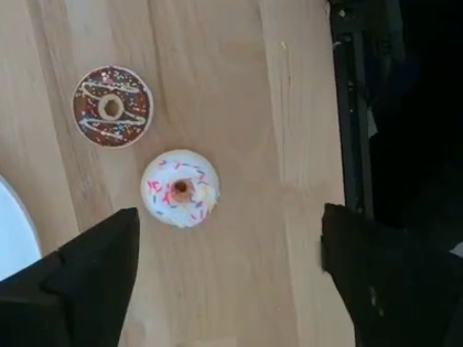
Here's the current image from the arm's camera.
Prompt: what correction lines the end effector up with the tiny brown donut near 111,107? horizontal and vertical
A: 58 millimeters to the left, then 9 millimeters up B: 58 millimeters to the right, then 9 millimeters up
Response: A

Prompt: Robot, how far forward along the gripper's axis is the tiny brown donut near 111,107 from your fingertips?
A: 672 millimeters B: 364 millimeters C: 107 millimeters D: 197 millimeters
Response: C

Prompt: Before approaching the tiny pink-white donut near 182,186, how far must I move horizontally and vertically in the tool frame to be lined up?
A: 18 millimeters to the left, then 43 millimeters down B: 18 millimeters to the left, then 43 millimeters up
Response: A

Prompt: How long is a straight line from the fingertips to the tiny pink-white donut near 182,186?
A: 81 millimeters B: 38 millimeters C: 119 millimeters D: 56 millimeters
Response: C

